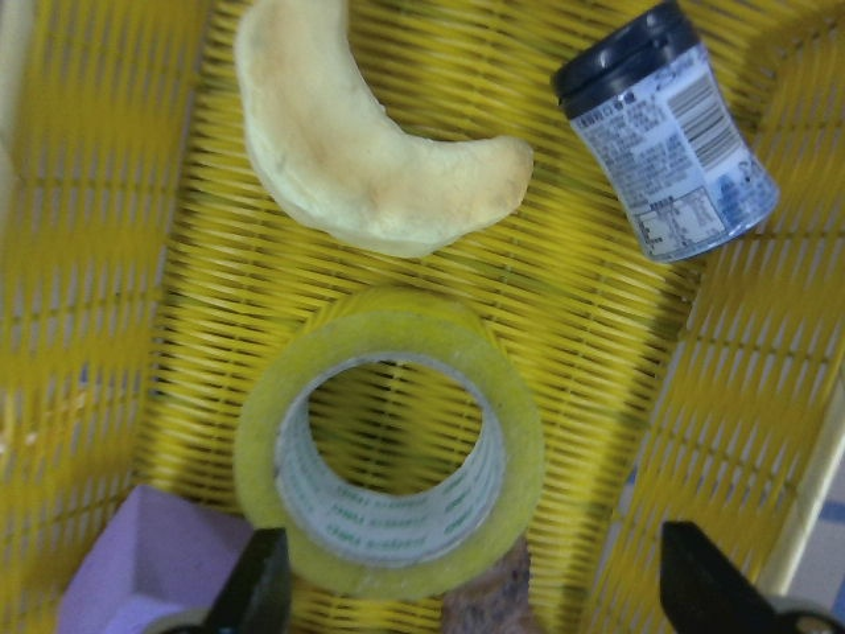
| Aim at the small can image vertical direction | up |
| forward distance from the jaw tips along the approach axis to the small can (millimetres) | 48 |
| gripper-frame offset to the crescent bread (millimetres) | 31 to the left, 107 up and 59 forward |
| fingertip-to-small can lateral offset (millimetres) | 65 to the right |
